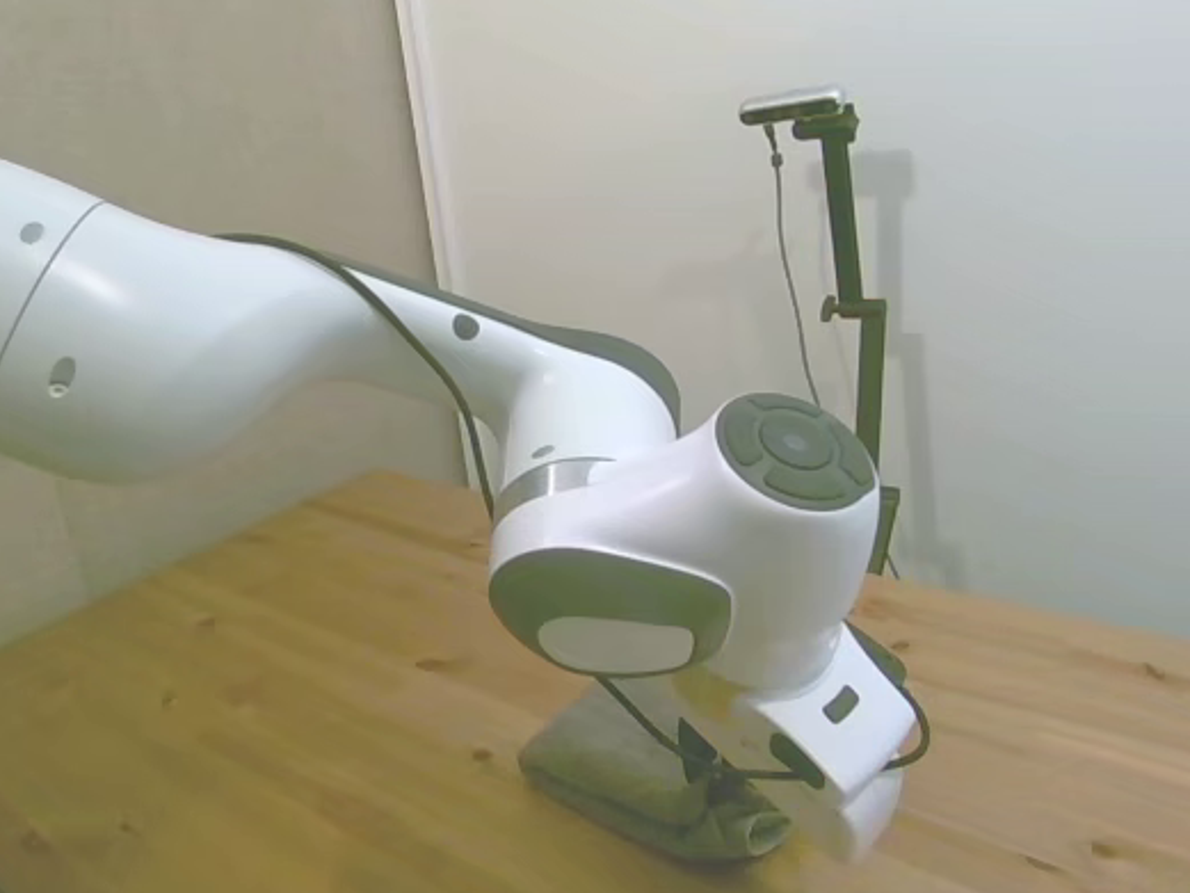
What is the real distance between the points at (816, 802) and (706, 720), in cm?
7.5
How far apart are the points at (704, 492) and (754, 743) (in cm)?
20.9
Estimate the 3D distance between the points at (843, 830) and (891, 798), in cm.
3.0
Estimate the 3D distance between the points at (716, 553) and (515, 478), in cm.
10.5
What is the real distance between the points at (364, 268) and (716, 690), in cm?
27.8
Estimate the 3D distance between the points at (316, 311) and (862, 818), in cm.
36.4
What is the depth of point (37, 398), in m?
0.315
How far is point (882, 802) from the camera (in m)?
0.453
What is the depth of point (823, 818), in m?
0.481
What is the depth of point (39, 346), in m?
0.310
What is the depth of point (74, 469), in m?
0.338
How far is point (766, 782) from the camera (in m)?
0.511
